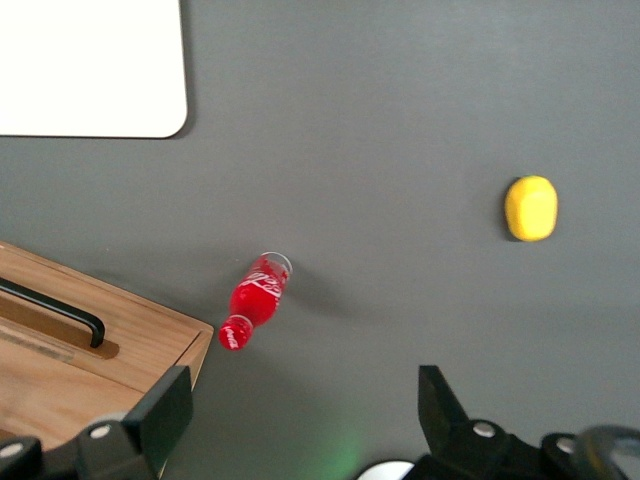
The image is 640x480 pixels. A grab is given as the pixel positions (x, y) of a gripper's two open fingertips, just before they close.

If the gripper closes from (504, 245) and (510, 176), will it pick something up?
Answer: No

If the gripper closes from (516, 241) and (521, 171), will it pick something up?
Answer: Yes

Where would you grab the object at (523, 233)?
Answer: [[492, 213], [560, 203]]

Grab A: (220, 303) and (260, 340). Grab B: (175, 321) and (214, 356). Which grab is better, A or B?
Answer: A

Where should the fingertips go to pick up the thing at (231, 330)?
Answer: [[218, 311], [262, 334]]

